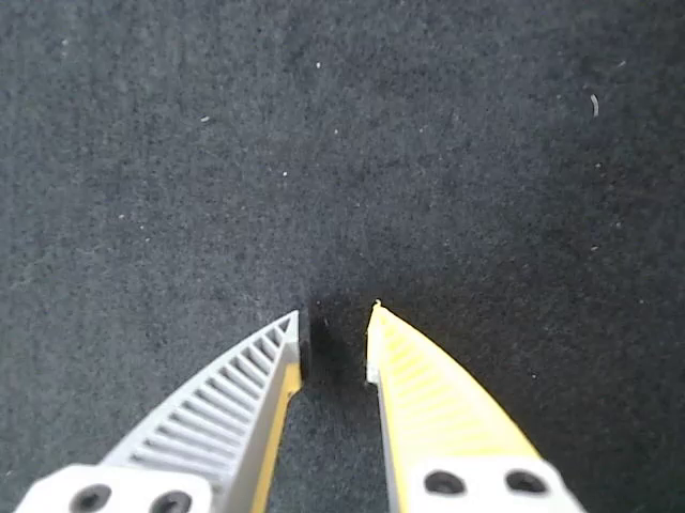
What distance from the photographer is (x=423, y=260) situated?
120 mm

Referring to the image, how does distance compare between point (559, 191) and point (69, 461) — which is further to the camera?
point (69, 461)

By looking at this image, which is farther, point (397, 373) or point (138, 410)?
point (138, 410)

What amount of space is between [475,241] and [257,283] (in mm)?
56

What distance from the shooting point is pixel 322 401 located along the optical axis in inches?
4.96

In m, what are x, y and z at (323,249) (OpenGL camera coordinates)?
(-0.002, 0.000, -0.123)

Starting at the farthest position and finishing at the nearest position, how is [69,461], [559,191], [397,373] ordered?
[69,461]
[559,191]
[397,373]

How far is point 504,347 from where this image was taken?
0.393 feet

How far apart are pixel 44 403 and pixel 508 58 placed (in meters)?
0.150

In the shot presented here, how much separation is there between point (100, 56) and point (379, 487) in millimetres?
132

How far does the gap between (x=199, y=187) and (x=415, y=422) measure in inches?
3.09

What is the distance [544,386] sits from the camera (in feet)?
0.392

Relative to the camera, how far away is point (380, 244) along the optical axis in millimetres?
121

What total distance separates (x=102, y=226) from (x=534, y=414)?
0.120 meters

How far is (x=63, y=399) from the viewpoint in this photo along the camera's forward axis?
134mm

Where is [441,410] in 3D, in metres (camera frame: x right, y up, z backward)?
(0.019, -0.028, -0.083)

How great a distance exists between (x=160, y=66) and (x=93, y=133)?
0.025 meters

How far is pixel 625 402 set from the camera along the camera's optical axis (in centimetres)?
11.8

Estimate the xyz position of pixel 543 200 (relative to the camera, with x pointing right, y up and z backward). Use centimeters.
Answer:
(5.1, 1.2, -11.6)

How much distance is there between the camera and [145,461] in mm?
76

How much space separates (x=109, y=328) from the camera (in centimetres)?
13.1

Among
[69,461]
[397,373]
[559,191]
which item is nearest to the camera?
[397,373]
